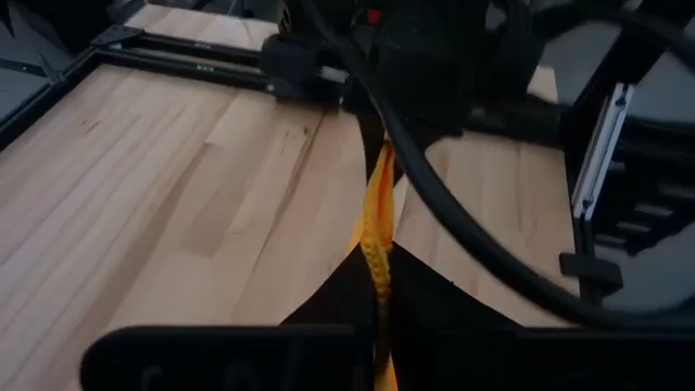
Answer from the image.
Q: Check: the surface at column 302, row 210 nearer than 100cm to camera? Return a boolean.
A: true
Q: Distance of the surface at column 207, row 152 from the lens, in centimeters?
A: The depth is 46.5cm.
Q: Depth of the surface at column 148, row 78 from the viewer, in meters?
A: About 0.552m.
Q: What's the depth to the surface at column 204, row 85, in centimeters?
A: The depth is 54.7cm.
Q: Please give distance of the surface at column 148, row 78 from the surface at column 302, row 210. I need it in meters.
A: That's roughly 0.360m.
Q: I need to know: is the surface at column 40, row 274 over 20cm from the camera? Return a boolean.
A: true
